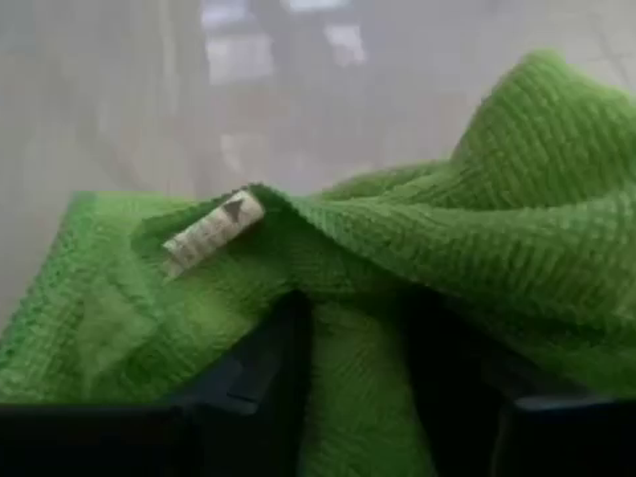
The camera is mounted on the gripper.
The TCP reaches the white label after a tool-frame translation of 3.4 cm to the left, 2.4 cm up and 0.5 cm back.
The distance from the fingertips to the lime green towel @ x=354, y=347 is 1.7 cm.
